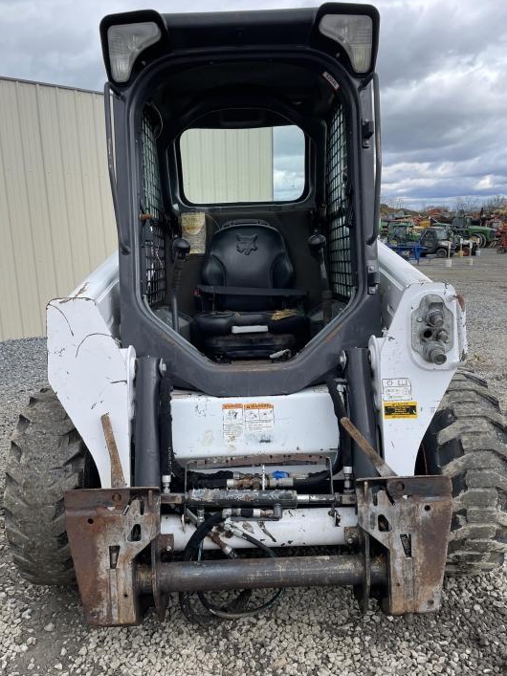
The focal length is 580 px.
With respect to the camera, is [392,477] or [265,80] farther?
[265,80]

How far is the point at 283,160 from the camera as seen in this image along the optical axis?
4105 millimetres

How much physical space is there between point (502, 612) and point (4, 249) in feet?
26.0

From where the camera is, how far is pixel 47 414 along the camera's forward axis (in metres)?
2.61

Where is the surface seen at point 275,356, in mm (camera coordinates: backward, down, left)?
(-3245, 101, -120)

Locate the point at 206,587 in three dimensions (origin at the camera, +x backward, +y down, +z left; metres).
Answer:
(-2.14, 0.92, 0.17)

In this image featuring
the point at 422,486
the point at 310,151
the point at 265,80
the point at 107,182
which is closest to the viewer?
the point at 422,486

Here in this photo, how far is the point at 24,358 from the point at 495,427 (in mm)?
6799

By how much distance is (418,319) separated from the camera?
2.43 m

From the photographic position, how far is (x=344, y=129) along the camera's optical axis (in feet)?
9.85

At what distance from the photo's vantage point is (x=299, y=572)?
2.15 meters

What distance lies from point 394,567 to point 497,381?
4.74 m

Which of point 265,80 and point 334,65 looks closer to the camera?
point 334,65

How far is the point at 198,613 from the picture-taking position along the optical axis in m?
2.56

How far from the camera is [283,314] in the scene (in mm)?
3479

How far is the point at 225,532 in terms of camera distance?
233 centimetres

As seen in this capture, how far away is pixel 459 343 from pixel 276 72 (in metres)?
1.85

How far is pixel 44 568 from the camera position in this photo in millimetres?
2458

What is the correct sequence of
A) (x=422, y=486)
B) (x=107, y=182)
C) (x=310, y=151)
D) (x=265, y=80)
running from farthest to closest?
(x=107, y=182)
(x=310, y=151)
(x=265, y=80)
(x=422, y=486)

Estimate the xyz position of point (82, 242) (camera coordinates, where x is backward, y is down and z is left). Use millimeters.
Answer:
(-9171, -1498, 2676)

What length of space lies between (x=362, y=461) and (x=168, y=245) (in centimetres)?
208

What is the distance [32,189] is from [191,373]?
696 centimetres
